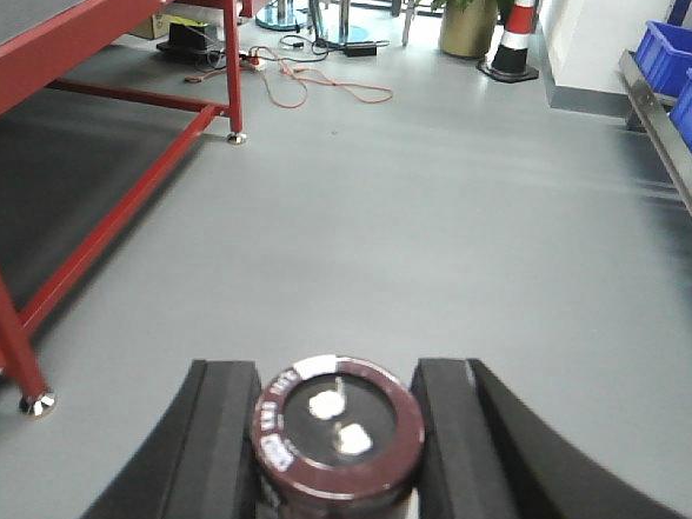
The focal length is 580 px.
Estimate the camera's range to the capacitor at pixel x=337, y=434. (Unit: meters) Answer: 0.10 m from the camera.
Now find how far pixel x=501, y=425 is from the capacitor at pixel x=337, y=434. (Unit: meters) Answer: I get 0.03 m.
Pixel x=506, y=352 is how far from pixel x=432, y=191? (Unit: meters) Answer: Just about 0.75 m.
